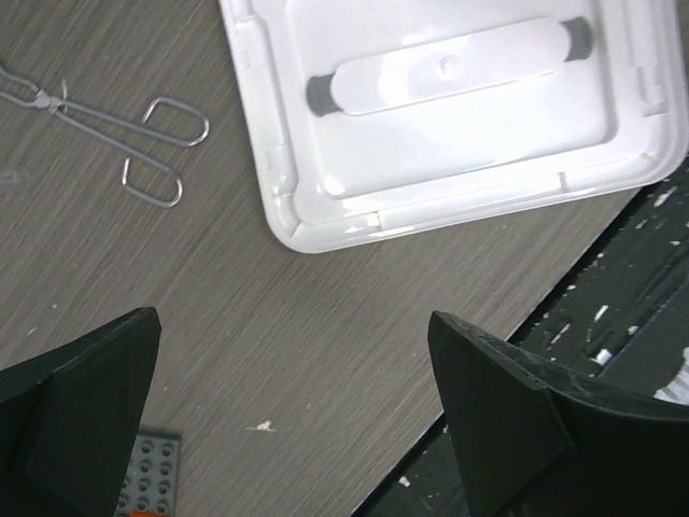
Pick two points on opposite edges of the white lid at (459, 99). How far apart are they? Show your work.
True size ≈ 29.5 cm
Endpoints: (248, 129), (682, 69)
Size in the image = √((682 - 248)² + (129 - 69)²) = 438 px
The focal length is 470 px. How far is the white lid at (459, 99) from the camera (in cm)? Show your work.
Distance = focal length · true size / size in the image = 470 · 29.5 / 438 = 31.7 cm
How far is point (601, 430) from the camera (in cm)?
6.4
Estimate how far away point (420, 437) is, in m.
0.36
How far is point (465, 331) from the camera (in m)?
0.12
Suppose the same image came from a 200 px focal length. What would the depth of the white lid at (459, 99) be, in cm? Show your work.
Distance = focal length · true size / size in the image = 200 · 29.5 / 438 = 13.5 cm
